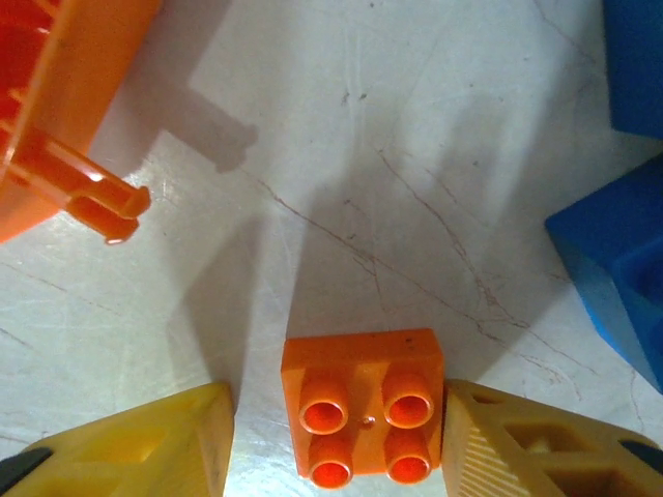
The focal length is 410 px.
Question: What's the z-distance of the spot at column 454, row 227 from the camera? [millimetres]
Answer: 76 mm.

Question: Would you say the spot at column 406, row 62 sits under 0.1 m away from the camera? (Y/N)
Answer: Y.

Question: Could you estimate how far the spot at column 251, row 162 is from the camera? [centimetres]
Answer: 7.1 cm.

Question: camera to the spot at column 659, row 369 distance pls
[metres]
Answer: 0.065 m.

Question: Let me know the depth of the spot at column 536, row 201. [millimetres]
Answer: 74 mm.

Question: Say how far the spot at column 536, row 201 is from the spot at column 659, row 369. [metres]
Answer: 0.033 m.

